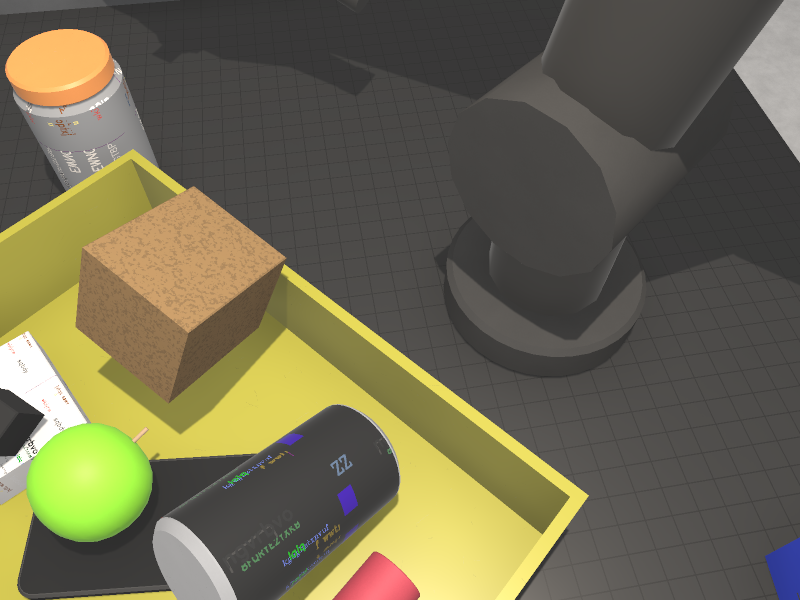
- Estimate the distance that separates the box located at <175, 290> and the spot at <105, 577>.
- ~17.2 cm
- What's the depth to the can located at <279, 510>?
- ~32.7 cm
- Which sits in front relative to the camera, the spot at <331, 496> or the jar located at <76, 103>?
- The spot at <331, 496>
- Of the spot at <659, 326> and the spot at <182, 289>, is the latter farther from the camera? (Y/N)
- N
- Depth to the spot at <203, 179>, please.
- ~57.1 cm
